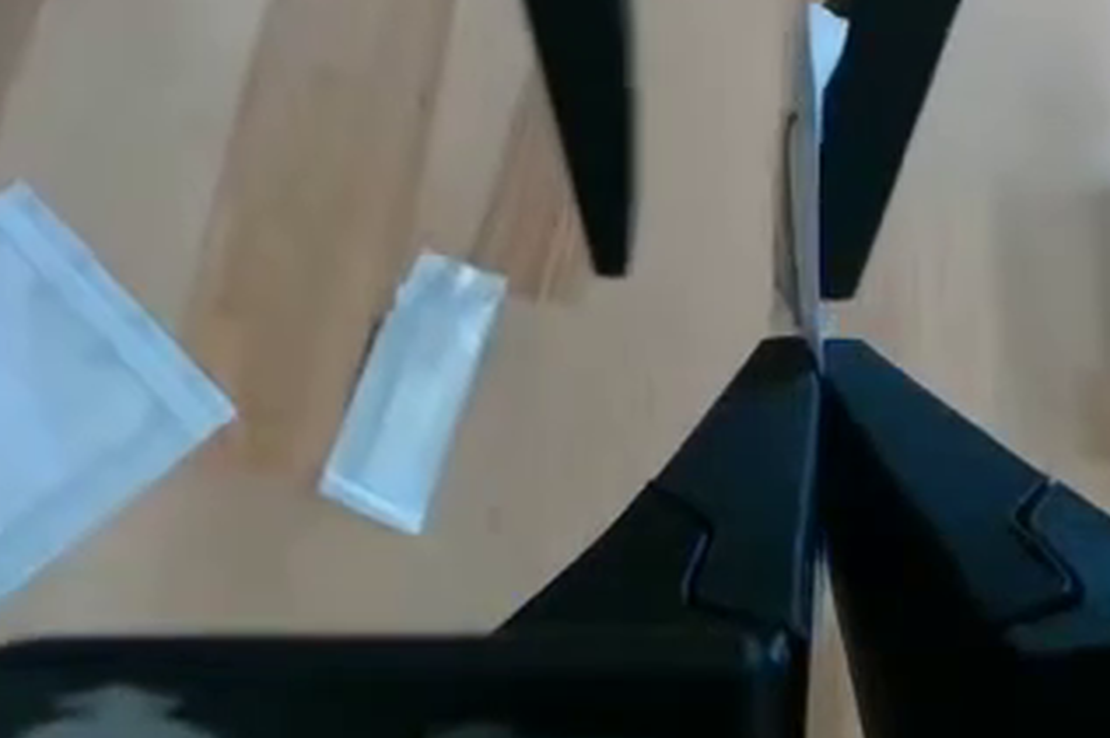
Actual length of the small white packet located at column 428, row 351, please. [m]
About 0.058 m.
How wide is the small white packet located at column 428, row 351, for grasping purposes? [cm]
About 2.3 cm.
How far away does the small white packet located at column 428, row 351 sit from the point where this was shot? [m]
About 0.251 m.
